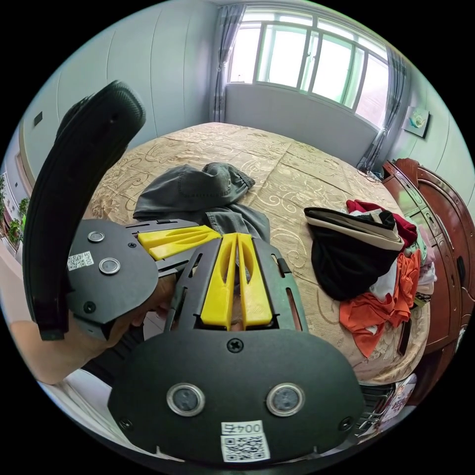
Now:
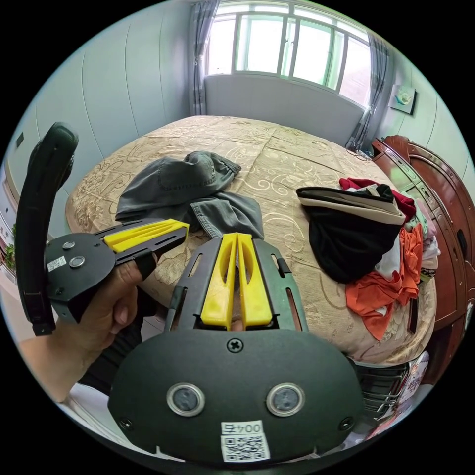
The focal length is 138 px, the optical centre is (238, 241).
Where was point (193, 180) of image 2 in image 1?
[210, 190]
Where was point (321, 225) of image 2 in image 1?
[323, 245]
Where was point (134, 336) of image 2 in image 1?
[138, 328]
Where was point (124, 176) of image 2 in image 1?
[142, 175]
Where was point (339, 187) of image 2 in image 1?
[345, 208]
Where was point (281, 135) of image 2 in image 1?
[295, 151]
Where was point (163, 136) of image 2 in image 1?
[181, 139]
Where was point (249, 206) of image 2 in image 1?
[259, 220]
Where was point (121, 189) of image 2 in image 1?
[139, 187]
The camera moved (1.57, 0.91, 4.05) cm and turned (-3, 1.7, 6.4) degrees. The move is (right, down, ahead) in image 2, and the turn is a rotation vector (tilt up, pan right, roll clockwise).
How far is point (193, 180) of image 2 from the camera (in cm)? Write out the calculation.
Same point in image 1: (210, 190)
Lens distortion: too large to triangulate
Depth by eye ≈ 43.4 cm
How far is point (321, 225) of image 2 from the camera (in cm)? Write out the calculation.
Same point in image 1: (323, 245)
Lens distortion: too large to triangulate
Depth by eye ≈ 42.7 cm
